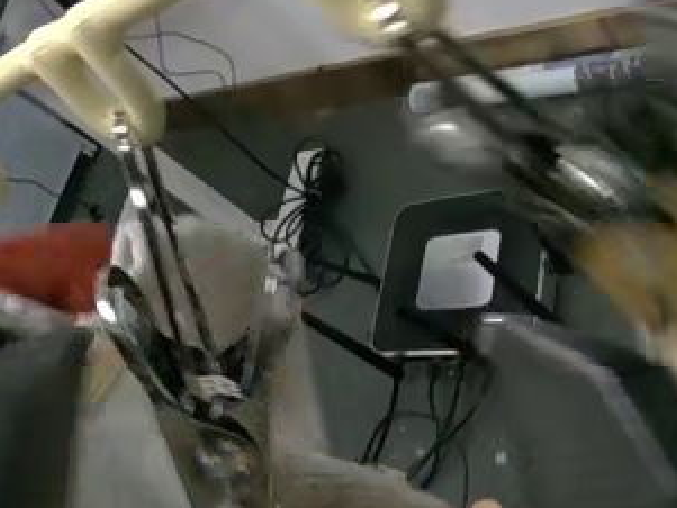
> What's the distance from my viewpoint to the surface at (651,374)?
8.7 centimeters
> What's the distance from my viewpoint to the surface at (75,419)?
9.1 centimeters
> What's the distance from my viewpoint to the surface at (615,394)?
8.4 centimeters
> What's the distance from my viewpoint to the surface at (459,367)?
109.9 centimeters
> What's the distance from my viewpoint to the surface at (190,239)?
12.6 centimeters
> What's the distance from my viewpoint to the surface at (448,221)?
116.7 centimeters
